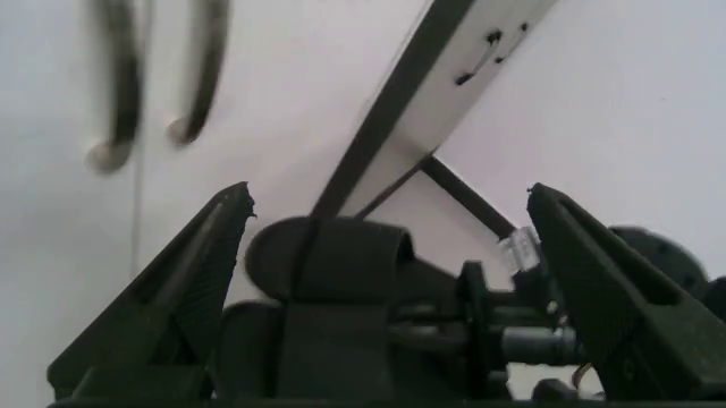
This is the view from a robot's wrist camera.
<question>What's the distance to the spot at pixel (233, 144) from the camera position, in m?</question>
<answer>0.265 m</answer>
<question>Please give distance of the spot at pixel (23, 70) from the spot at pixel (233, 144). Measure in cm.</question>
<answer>13.7 cm</answer>
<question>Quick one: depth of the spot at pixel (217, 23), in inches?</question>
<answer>7.5 in</answer>
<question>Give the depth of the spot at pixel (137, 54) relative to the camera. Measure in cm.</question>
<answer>16.5 cm</answer>
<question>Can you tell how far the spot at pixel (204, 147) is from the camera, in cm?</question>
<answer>23.9 cm</answer>
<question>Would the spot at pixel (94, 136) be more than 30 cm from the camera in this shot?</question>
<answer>nope</answer>
